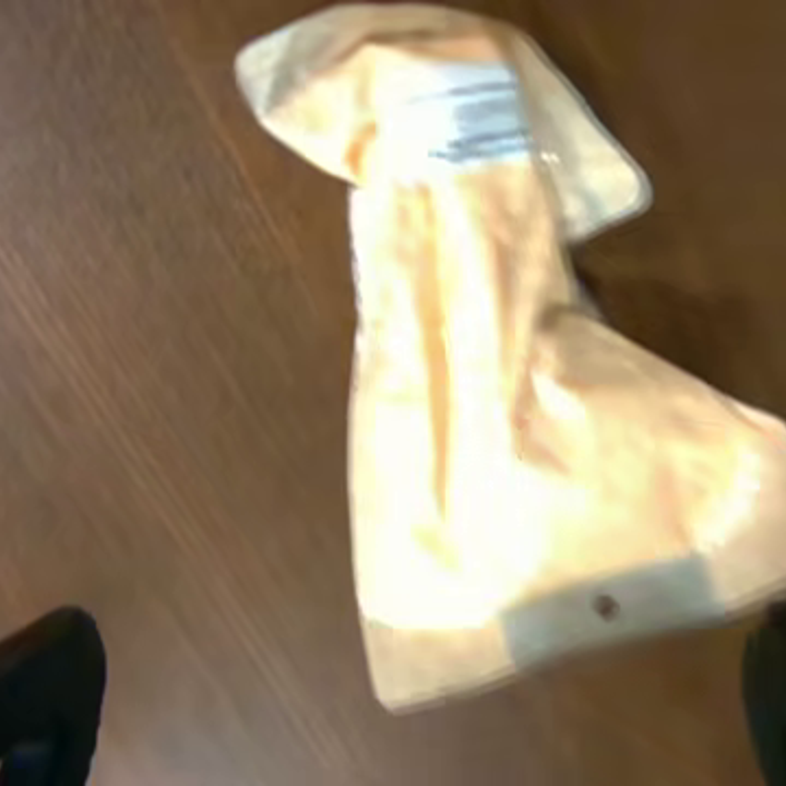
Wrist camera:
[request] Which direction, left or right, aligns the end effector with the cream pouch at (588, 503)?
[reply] right
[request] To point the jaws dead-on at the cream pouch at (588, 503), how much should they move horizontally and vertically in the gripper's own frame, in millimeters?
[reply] 43 millimeters to the right, then 51 millimeters down
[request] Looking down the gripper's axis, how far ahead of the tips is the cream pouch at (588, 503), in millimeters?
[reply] 107 millimeters
